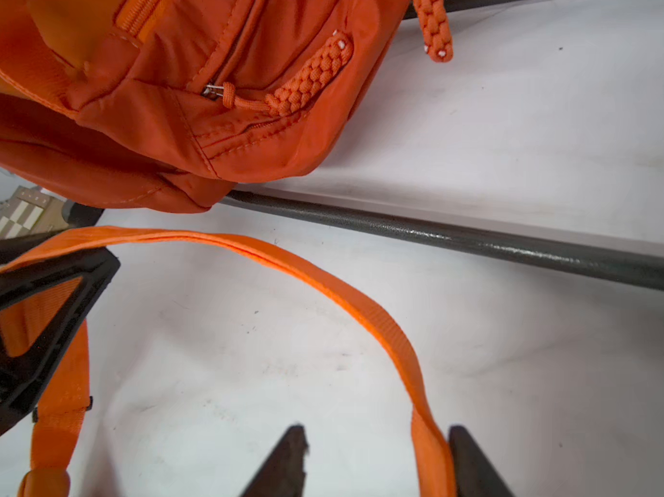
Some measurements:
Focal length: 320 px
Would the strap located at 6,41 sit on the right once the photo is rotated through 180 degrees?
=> yes
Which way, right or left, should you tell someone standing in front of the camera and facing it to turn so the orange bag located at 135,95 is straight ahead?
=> right
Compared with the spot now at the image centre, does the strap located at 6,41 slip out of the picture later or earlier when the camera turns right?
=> earlier
